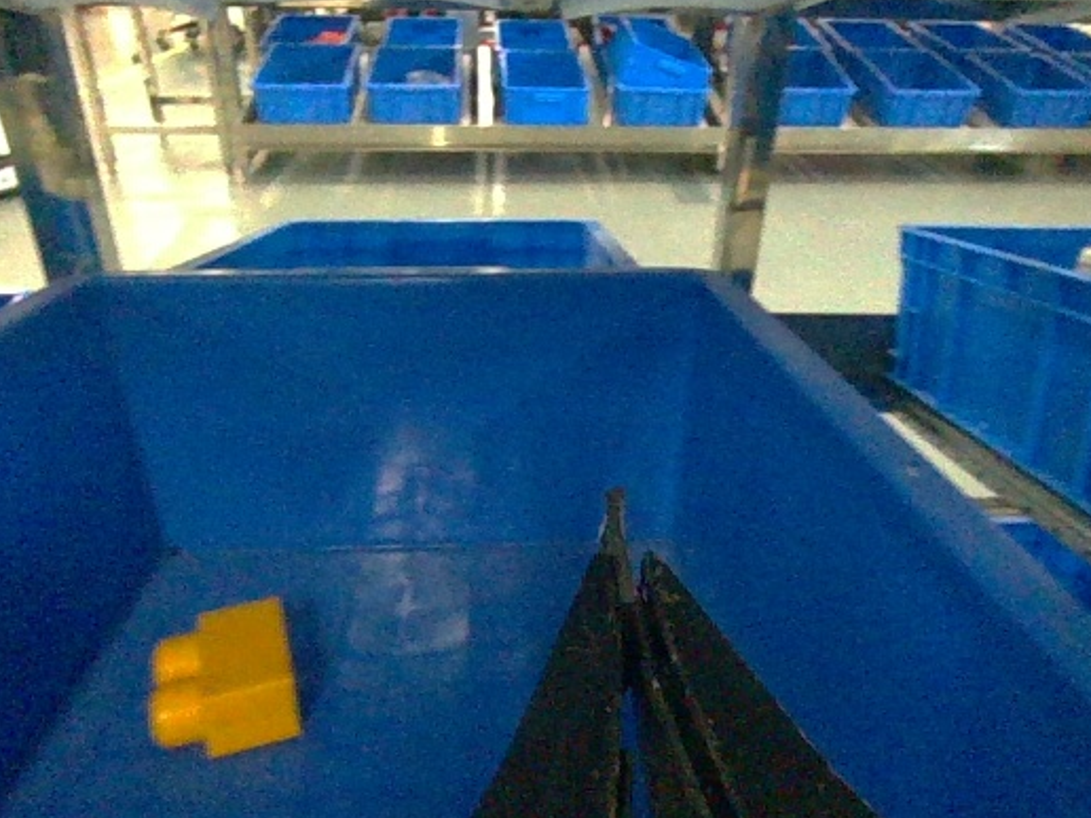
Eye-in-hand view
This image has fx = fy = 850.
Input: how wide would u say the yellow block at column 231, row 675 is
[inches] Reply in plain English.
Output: I'd put it at 2.3 in.
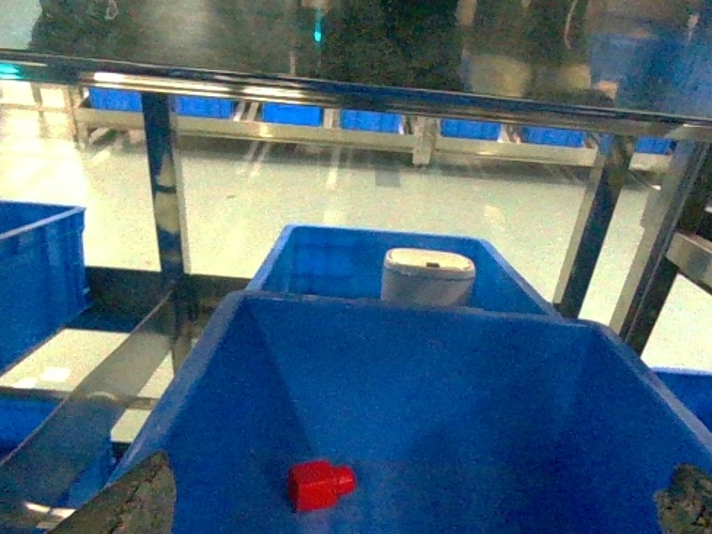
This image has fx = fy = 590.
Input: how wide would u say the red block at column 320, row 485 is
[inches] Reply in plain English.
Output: I'd put it at 1.7 in.
